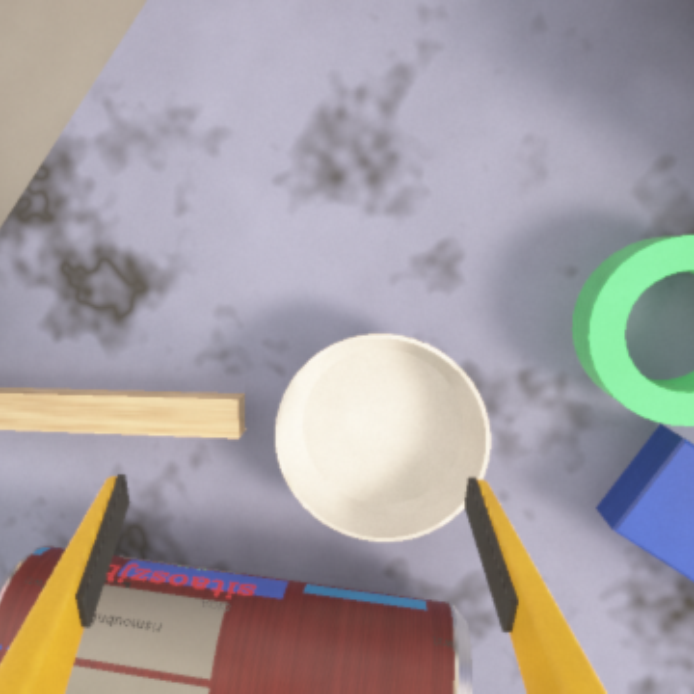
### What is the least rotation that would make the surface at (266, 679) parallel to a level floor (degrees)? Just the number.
31

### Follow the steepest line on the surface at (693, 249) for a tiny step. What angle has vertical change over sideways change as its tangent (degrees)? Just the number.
0

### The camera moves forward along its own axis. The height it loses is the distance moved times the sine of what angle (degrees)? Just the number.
81

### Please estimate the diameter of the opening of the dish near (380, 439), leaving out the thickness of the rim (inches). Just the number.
2.3

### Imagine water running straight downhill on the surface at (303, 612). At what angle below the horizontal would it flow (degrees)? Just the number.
73

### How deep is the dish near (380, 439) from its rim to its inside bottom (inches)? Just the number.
0.6

